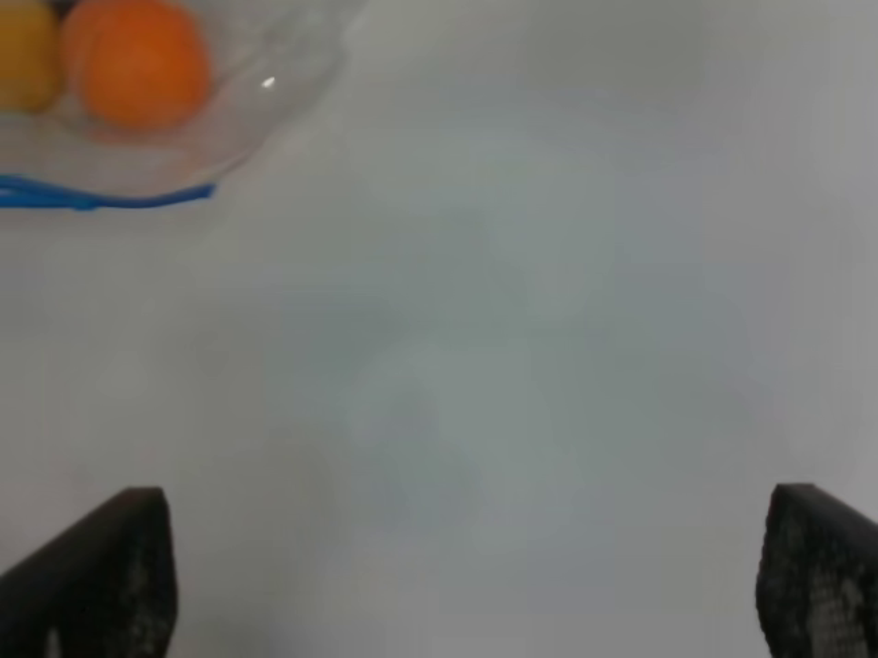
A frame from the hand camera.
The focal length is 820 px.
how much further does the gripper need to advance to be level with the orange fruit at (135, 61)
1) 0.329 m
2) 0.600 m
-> 1) 0.329 m
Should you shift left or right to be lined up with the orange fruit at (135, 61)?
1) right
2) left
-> 2) left
